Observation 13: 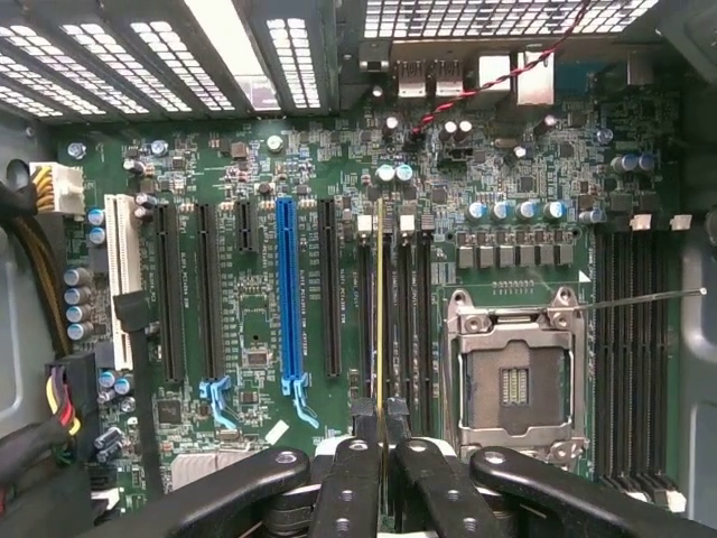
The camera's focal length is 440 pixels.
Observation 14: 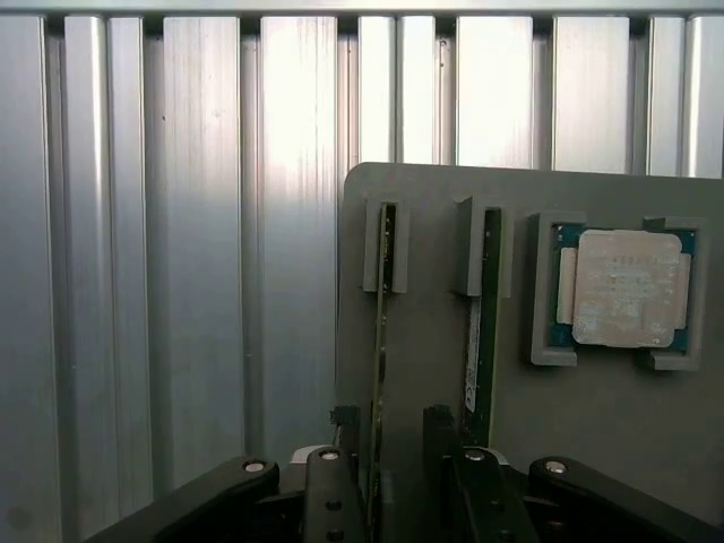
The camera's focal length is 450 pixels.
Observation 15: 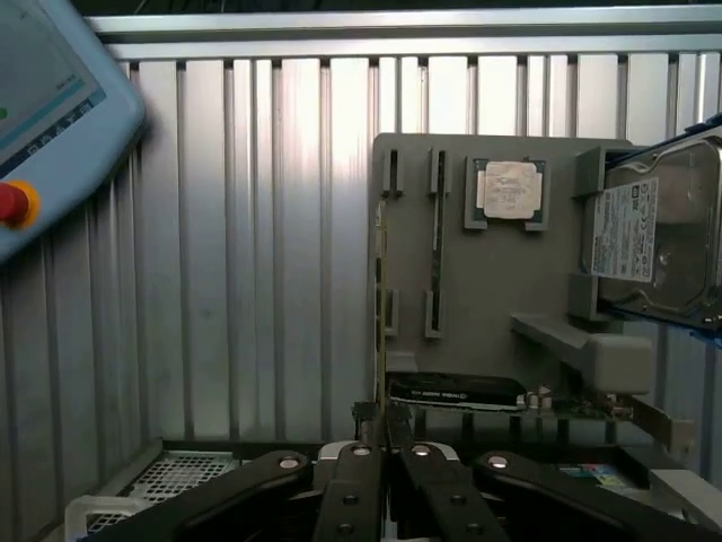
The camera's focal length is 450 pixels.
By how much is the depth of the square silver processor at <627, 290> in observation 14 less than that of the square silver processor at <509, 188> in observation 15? 17.5 cm
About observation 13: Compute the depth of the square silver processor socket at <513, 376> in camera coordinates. 23.2 cm
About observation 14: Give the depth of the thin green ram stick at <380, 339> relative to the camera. 16.8 cm
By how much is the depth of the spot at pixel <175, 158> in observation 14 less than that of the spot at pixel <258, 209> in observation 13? 4.2 cm
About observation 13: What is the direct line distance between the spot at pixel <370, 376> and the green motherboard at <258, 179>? 11.6 cm
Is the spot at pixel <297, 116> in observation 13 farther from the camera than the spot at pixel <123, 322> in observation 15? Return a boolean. False
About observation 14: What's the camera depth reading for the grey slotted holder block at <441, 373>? 17.8 cm
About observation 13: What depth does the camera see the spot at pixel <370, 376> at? 23.0 cm
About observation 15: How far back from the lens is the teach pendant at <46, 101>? 33.5 cm
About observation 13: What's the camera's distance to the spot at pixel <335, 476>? 9.3 cm
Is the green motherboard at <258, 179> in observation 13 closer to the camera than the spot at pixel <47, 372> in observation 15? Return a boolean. True
